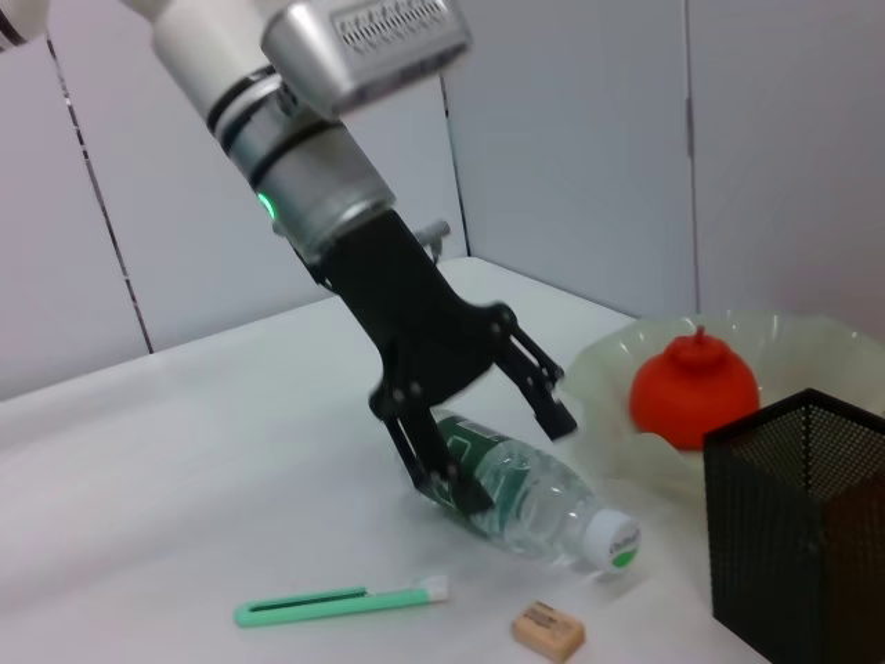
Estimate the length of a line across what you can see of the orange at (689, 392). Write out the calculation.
Actual size ≈ 8.5 cm
Opposite edges: (639, 430), (739, 357)
Size in the image = √((739 - 639)² + (430 - 357)²) = 124 px
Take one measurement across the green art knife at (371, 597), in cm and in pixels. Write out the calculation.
Actual size ≈ 12.6 cm
Opposite edges: (234, 618), (447, 587)
Size in the image = √((447 - 234)² + (618 - 587)²) = 215 px
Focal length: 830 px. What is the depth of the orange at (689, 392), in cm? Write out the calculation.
Distance from the camera = focal length × actual size / size in the image = 830 × 8.5 / 124 = 56.9 cm
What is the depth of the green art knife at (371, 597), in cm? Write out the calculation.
Distance from the camera = focal length × actual size / size in the image = 830 × 12.6 / 215 = 48.6 cm
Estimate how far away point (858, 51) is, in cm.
52.2
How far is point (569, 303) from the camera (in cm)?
87.8
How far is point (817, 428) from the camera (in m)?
0.425
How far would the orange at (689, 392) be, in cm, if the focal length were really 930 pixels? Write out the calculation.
Distance from the camera = focal length × actual size / size in the image = 930 × 8.5 / 124 = 63.8 cm
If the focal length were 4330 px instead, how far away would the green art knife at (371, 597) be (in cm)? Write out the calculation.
Distance from the camera = focal length × actual size / size in the image = 4330 × 12.6 / 215 = 253.8 cm
